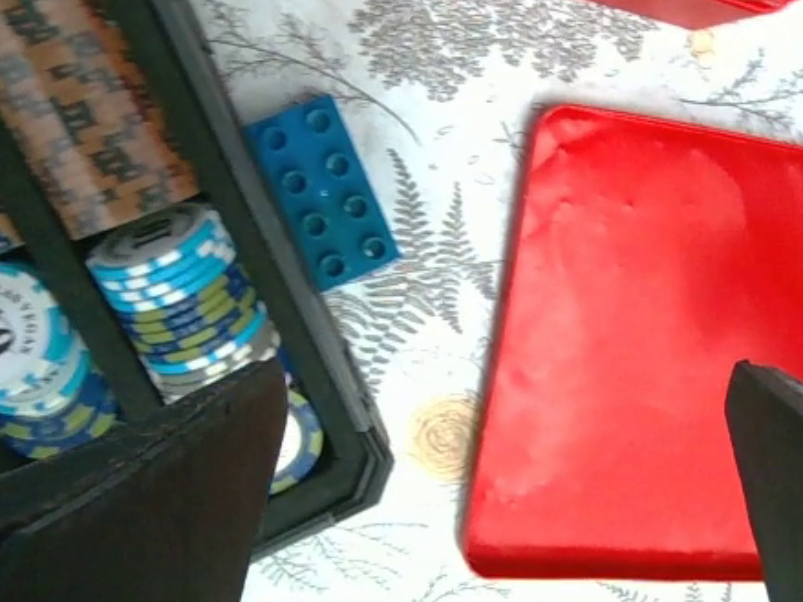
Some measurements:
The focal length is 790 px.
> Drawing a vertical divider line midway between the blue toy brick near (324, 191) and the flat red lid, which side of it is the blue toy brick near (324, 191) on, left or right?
left
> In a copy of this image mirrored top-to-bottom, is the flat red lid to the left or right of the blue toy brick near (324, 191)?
right
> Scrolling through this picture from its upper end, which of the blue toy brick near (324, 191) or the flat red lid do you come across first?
the blue toy brick
